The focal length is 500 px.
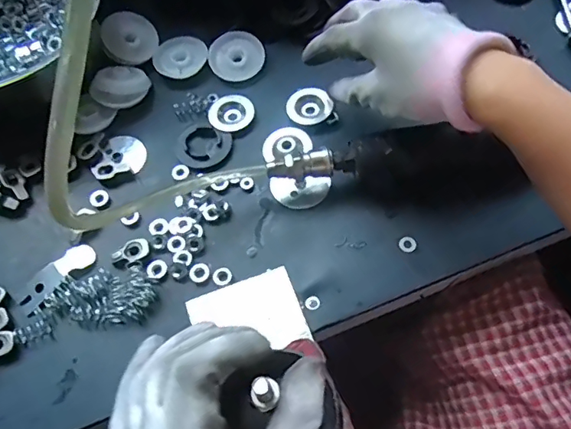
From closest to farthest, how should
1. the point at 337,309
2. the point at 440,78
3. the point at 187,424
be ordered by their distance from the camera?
the point at 187,424 → the point at 440,78 → the point at 337,309

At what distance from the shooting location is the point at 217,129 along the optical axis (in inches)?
16.61

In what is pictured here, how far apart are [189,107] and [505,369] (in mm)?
329

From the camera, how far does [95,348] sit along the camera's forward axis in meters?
0.34

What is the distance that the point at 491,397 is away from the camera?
14.96 inches

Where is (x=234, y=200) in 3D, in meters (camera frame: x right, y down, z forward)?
(-0.040, -0.011, 0.393)

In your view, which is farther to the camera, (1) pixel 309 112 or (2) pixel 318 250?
(1) pixel 309 112

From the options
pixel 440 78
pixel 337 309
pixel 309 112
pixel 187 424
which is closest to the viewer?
pixel 187 424

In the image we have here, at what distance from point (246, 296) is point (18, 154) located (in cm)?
22.6

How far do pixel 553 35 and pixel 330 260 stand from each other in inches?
11.72

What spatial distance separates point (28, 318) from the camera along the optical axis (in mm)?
353

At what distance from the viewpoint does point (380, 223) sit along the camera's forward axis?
1.230 feet

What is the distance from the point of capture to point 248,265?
0.37m

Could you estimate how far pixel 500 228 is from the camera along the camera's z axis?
364 mm

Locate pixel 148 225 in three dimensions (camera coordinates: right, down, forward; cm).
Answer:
(-10.4, 0.8, 38.3)

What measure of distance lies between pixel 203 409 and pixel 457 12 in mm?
440

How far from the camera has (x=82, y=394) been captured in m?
0.33

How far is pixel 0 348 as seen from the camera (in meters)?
0.34

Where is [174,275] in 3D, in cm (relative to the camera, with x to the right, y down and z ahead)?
(-8.0, 4.4, 36.3)

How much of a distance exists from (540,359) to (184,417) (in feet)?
0.95

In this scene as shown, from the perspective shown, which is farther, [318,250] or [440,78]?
[318,250]

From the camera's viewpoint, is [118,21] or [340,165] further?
[118,21]

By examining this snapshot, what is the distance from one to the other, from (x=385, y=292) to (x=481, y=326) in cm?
9.7
